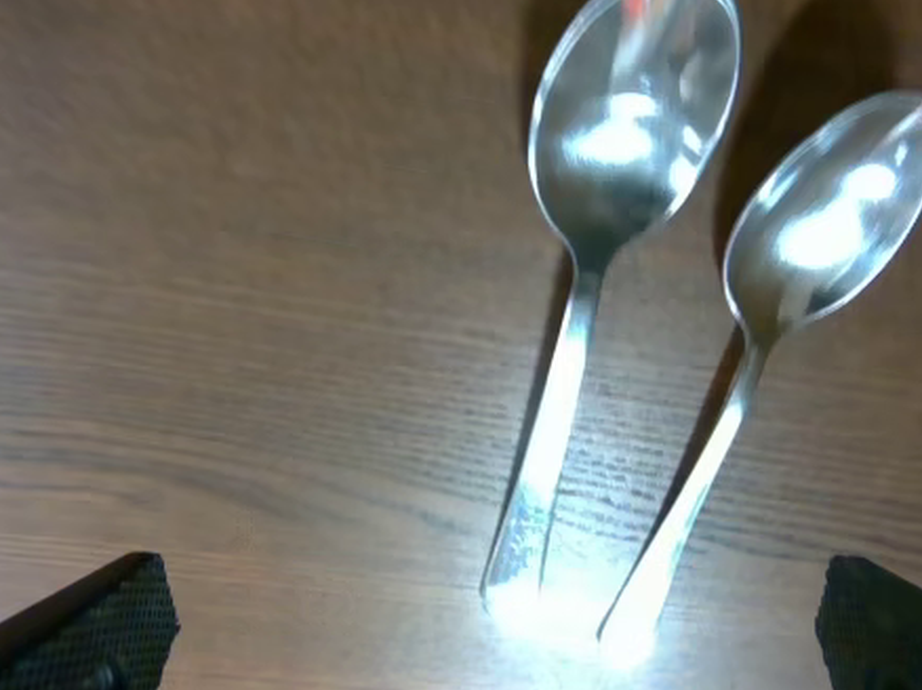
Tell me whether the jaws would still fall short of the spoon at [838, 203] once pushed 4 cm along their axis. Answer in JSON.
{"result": true}
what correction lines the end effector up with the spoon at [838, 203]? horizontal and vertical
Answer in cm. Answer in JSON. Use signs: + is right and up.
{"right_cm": 7.7, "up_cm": 3.6}
